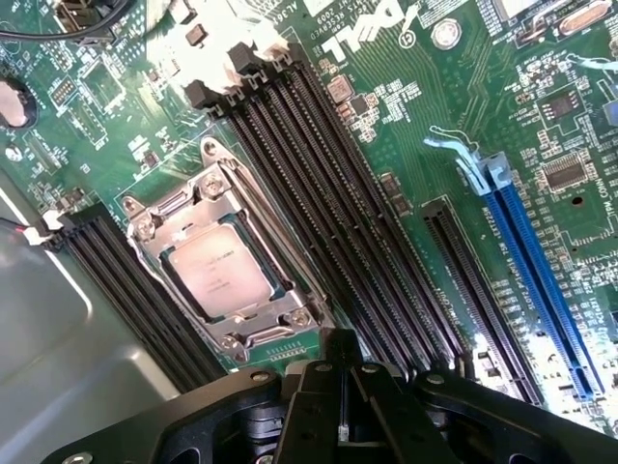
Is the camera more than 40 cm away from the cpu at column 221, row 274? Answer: No
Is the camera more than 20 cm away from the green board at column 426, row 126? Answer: No
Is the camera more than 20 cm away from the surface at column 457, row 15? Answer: No
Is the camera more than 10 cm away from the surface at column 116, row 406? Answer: Yes
